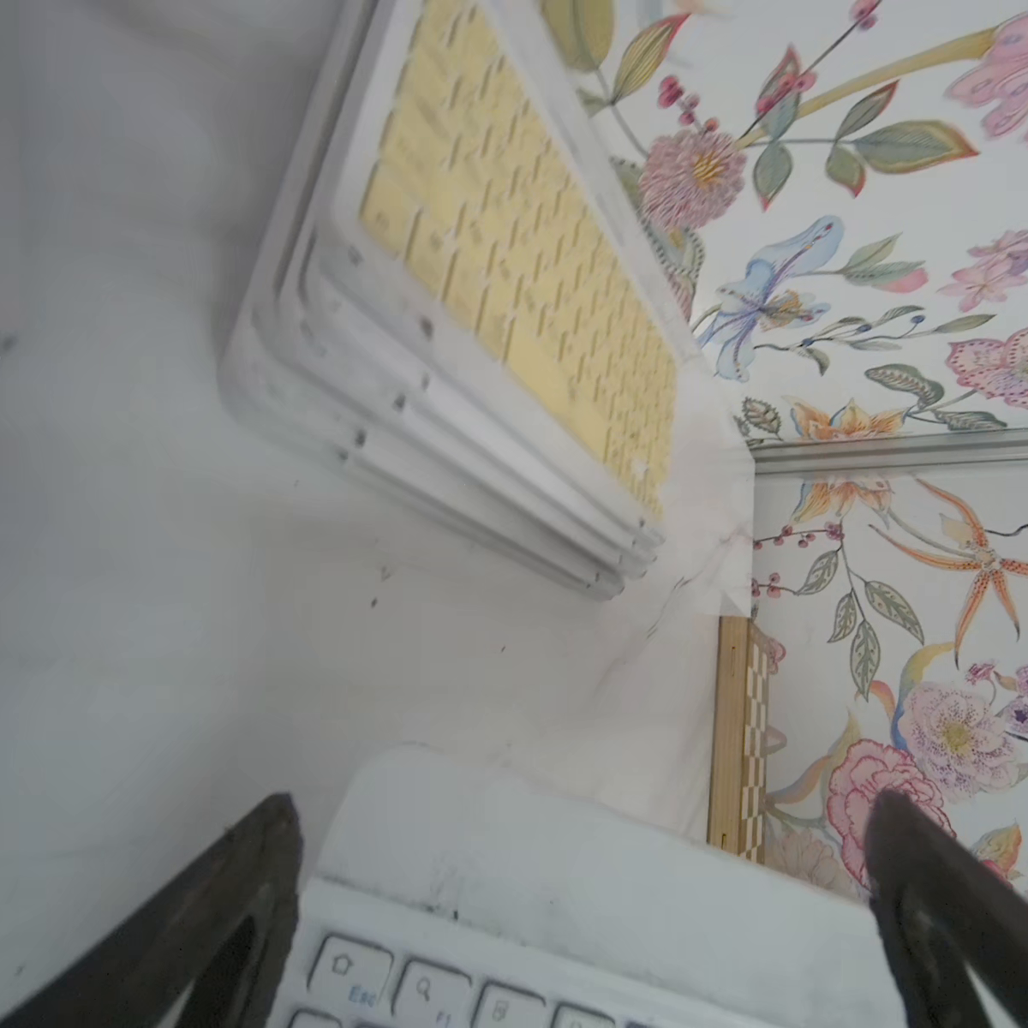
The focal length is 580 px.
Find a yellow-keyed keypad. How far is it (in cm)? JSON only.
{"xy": [471, 208], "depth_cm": 18.0}
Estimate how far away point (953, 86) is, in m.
0.368
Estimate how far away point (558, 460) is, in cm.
23.1
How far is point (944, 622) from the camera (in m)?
0.703
